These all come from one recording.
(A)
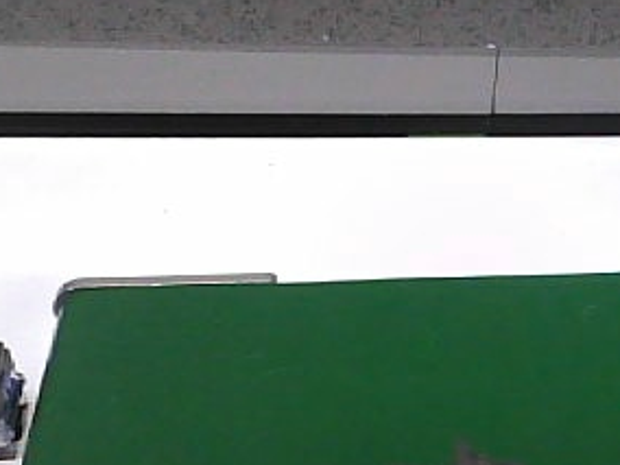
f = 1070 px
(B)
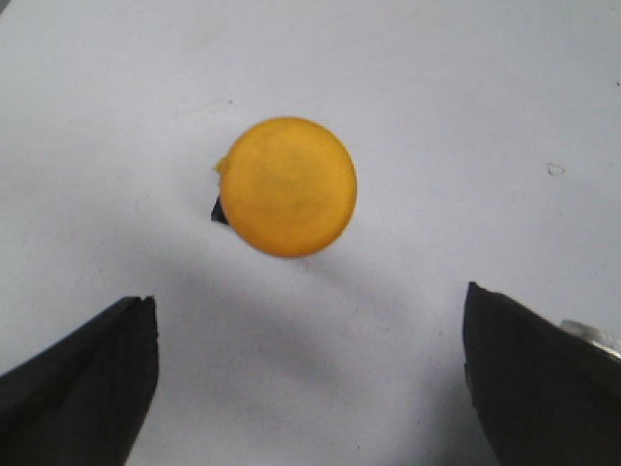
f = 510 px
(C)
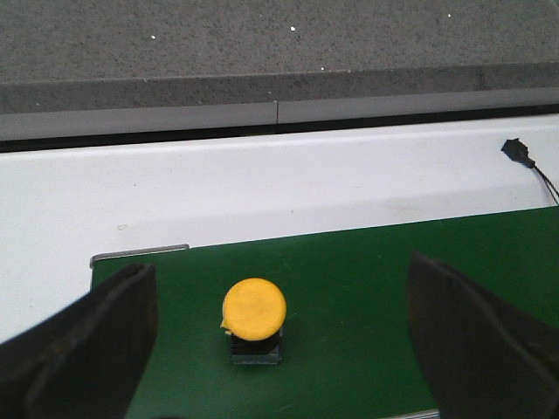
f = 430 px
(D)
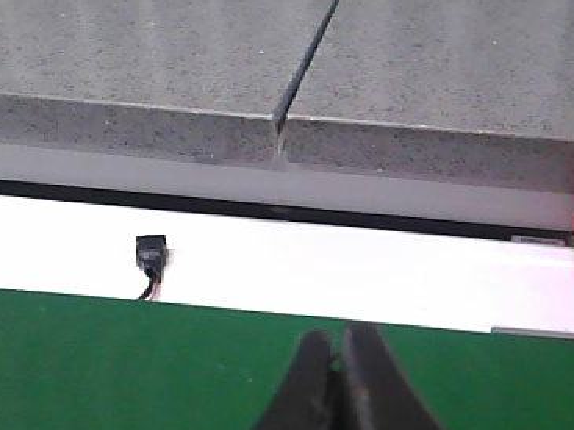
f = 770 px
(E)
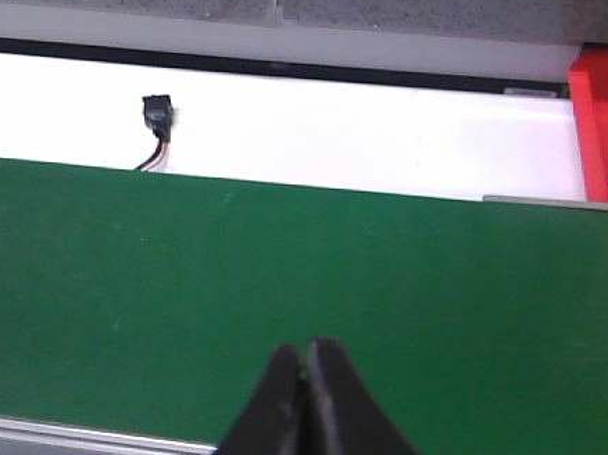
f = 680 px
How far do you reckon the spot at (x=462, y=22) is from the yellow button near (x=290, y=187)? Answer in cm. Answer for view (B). 15.0 centimeters.
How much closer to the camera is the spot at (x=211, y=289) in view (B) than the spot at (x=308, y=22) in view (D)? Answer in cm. 46.7 centimeters.
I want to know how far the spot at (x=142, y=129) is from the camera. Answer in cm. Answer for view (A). 59.9 centimeters.
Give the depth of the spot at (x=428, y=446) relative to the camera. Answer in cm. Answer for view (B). 22.3 centimeters.
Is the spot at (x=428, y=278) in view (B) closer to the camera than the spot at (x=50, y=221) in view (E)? Yes.
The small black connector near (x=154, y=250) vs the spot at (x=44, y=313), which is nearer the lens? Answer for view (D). The spot at (x=44, y=313).
